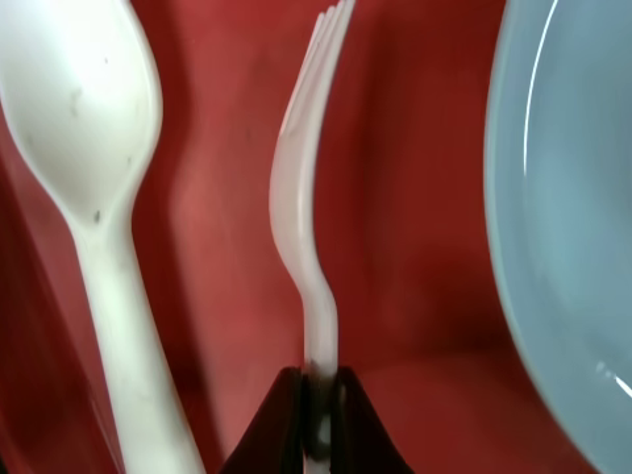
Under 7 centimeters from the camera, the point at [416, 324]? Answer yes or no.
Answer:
no
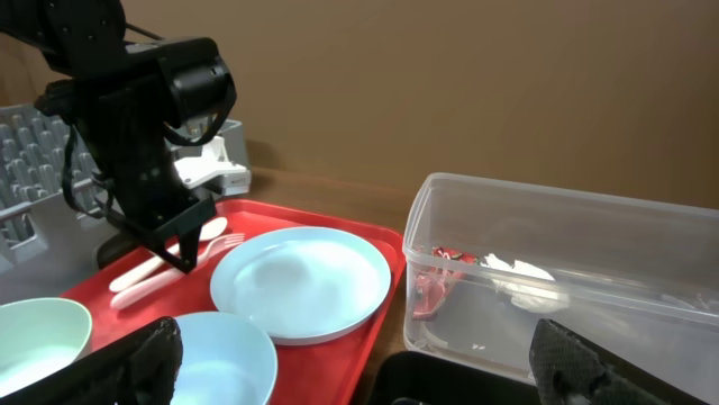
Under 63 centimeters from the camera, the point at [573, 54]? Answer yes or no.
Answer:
yes
